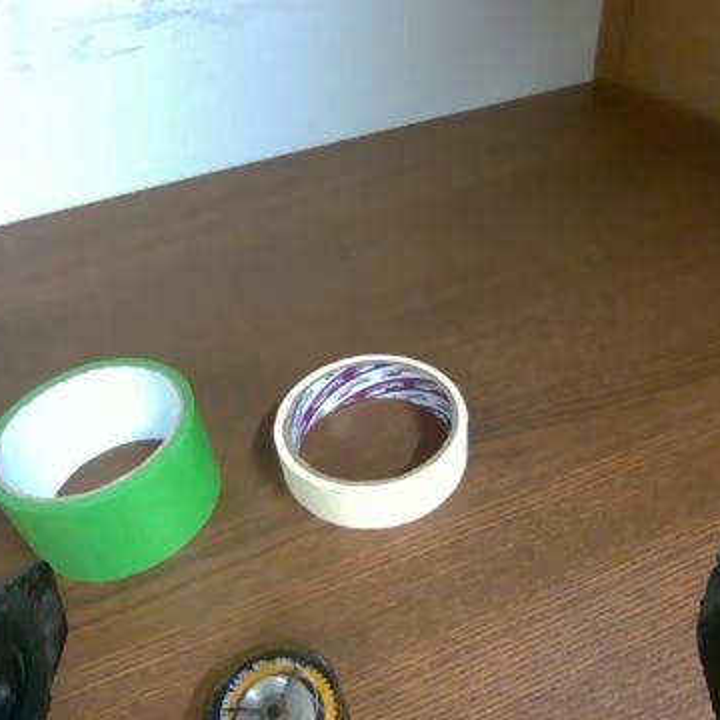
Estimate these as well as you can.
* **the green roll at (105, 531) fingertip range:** 198 millimetres
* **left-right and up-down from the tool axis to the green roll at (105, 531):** 111 millimetres to the left and 98 millimetres down
